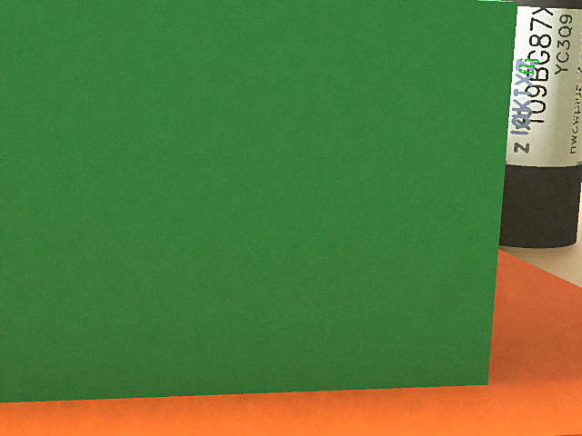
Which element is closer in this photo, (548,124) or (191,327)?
(191,327)

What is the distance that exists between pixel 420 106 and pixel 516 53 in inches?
9.62

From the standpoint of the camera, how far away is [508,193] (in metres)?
0.64

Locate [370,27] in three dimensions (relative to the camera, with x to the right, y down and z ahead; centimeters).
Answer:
(2.3, -5.6, 38.8)

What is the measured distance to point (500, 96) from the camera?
1.321ft

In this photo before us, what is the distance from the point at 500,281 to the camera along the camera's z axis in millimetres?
568

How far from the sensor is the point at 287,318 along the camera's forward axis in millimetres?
398

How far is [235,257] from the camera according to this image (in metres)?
0.39

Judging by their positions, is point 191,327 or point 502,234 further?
point 502,234

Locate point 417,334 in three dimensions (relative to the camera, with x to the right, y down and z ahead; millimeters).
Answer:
(39, 36, 410)

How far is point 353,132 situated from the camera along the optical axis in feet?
1.29

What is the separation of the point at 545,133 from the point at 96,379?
1.035 feet

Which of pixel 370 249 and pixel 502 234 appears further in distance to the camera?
pixel 502 234

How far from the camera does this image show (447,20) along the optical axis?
1.291 feet

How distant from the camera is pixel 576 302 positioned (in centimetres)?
53.5

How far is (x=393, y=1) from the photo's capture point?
1.273 feet

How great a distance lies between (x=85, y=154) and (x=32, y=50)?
3.2 cm

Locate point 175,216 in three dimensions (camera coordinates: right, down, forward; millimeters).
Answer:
(-33, 0, 383)

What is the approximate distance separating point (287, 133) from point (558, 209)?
0.942 feet

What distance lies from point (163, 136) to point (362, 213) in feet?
0.21

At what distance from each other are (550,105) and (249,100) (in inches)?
11.12
